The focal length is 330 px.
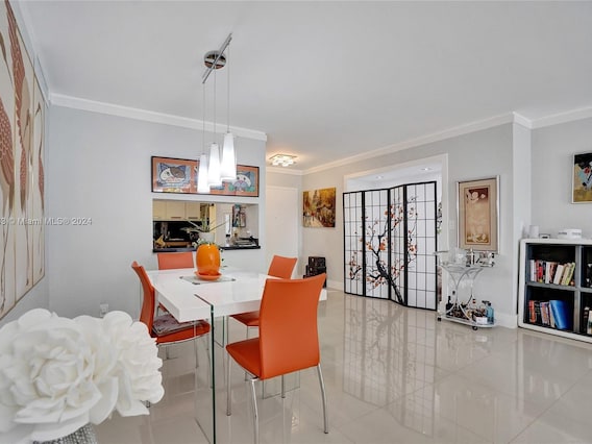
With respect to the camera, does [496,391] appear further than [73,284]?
No

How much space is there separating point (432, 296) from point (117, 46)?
4.76 m

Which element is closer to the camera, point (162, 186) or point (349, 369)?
point (349, 369)

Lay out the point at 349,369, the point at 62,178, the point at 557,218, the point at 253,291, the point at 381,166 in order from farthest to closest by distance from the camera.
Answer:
1. the point at 381,166
2. the point at 557,218
3. the point at 62,178
4. the point at 349,369
5. the point at 253,291

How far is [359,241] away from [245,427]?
423 cm

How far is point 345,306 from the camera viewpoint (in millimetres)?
5006

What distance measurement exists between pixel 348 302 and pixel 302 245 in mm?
2151

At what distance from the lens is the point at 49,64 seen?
2661 mm

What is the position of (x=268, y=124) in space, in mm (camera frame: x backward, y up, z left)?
(-4172, 1248, 356)

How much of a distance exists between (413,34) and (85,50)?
2427 mm

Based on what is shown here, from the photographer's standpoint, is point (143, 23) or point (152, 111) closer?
point (143, 23)

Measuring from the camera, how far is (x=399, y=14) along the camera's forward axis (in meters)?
2.06

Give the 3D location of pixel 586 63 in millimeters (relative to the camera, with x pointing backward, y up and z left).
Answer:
(-2718, 1309, -2391)

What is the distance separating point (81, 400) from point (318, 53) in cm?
258

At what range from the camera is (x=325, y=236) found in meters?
6.65

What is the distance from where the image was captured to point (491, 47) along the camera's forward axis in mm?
2438

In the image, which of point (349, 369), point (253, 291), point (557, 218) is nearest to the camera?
point (253, 291)

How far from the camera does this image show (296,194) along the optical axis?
23.3ft

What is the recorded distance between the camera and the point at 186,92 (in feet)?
10.5

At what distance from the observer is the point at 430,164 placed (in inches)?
185

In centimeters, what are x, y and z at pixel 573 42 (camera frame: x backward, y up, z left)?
(-239, 131, -202)

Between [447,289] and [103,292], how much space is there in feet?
13.9

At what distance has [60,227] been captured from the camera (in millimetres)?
3312
